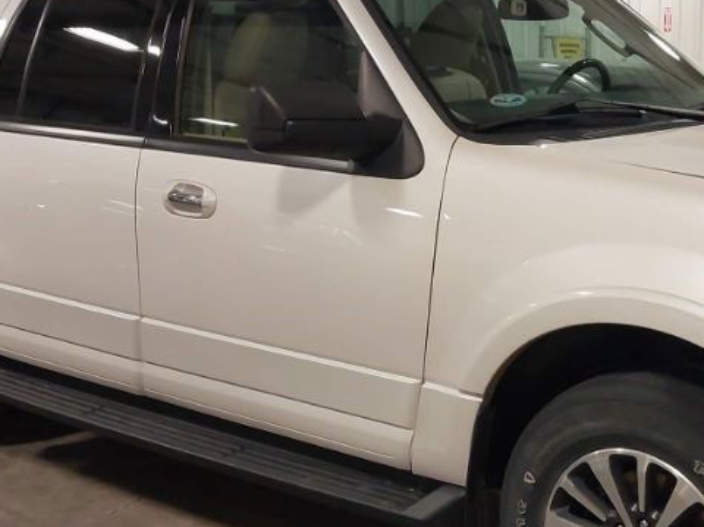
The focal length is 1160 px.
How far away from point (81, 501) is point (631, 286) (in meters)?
2.47

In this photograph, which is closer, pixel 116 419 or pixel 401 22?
pixel 401 22

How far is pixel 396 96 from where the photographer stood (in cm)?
296

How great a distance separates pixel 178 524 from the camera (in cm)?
397

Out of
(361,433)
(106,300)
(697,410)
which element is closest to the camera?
(697,410)

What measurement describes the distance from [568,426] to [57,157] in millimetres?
1937

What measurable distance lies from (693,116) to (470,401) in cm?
110

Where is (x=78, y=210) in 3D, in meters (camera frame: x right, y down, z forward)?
(-0.83, -0.16, 3.70)

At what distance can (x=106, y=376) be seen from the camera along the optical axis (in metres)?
3.80

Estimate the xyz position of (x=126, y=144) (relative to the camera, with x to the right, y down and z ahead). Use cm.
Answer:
(-66, -35, 357)

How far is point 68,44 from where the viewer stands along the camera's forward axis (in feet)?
12.8

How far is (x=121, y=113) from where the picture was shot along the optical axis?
362cm

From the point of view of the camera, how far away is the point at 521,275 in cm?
266

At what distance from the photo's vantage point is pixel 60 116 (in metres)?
3.83

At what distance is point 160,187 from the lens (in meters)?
3.44

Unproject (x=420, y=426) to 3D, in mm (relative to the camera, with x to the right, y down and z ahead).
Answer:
(173, 410, 2919)

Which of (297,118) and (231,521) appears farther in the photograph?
(231,521)

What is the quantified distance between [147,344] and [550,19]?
1592 millimetres

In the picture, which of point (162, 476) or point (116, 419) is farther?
point (162, 476)

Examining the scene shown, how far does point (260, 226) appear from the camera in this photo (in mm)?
3174

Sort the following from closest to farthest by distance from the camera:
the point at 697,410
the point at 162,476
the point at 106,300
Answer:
1. the point at 697,410
2. the point at 106,300
3. the point at 162,476

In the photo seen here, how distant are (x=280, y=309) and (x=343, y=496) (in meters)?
0.53

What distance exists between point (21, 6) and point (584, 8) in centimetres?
191
